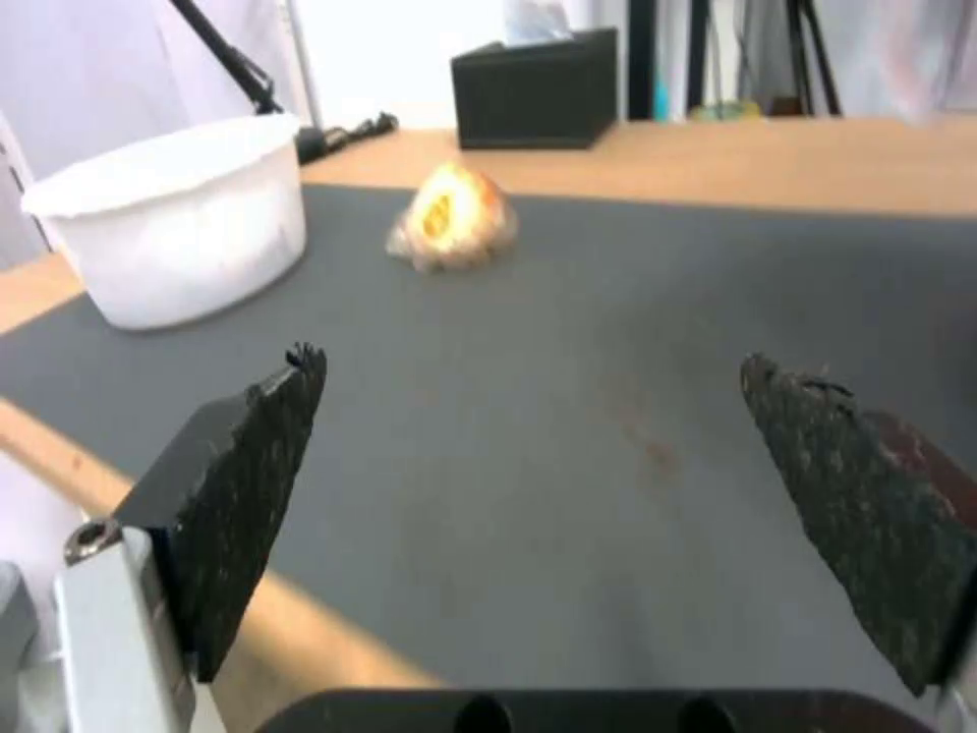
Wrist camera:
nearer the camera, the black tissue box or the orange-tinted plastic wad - the orange-tinted plastic wad
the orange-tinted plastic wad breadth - 77 millimeters
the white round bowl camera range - 384 millimeters
